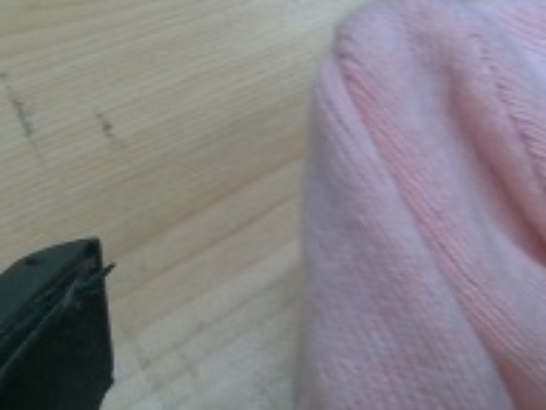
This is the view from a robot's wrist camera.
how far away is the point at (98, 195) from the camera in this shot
approximately 18 centimeters
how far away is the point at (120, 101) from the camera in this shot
approximately 20 centimeters
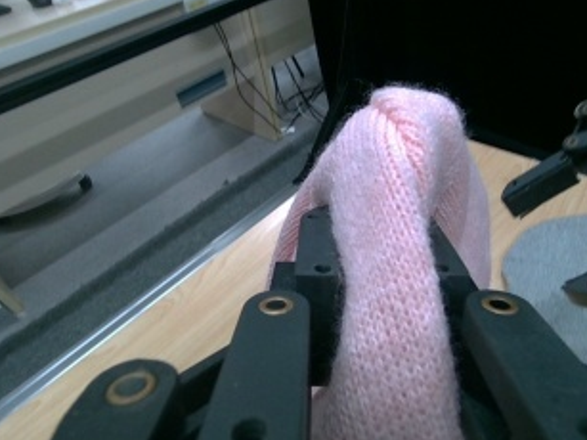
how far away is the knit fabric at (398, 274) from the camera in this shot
approximately 8 centimeters
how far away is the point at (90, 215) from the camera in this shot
approximately 169 centimeters
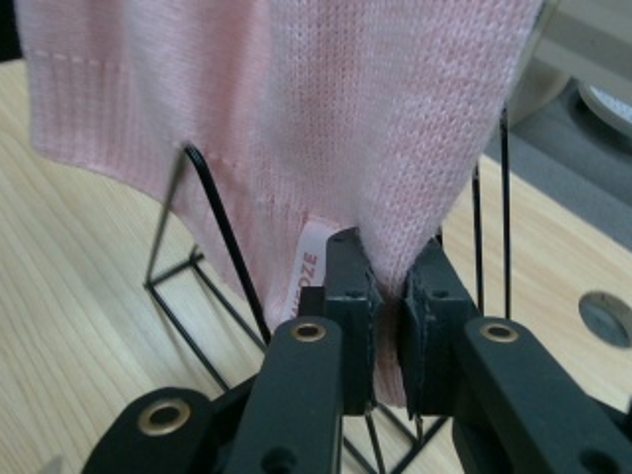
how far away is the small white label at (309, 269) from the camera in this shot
approximately 14 centimeters
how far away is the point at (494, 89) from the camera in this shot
approximately 7 centimeters
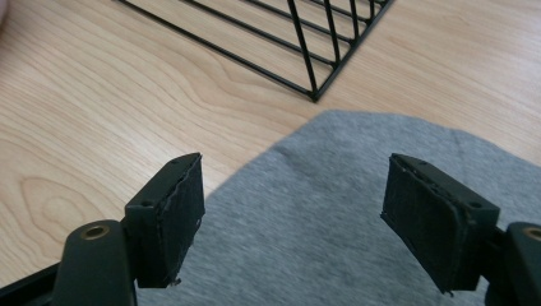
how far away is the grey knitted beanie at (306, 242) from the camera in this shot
approximately 13 centimeters
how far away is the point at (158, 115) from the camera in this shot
approximately 17 centimeters
